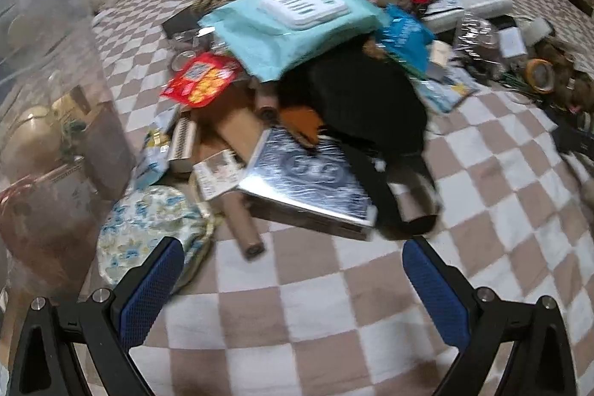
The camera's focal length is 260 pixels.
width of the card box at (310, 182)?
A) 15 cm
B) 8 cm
B)
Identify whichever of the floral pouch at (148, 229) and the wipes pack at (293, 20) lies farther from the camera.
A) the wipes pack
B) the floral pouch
A)
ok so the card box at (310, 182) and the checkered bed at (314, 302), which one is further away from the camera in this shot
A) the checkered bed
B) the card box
B)
